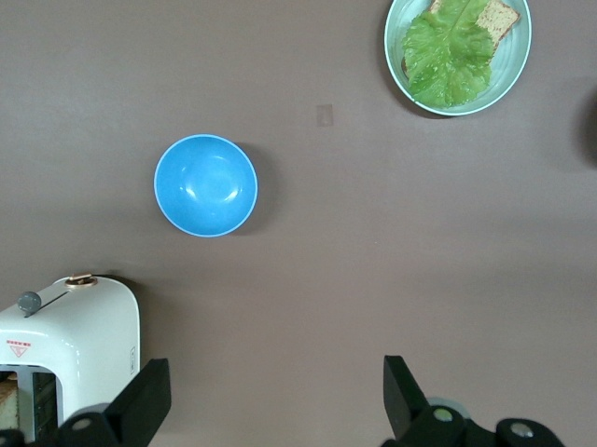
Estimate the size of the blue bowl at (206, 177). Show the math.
Real size ≈ 13.4 cm
Edges: (205, 134), (205, 237)
Apparent size = 237 - 134 = 103 px
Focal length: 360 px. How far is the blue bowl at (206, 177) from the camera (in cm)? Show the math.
Distance = focal length × real size / apparent size = 360 × 13.4 / 103 = 46.8 cm
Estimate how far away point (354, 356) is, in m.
0.578
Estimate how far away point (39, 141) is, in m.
0.505
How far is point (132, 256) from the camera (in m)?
0.540
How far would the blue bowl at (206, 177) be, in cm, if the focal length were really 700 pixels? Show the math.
Distance = focal length × real size / apparent size = 700 × 13.4 / 103 = 91.1 cm
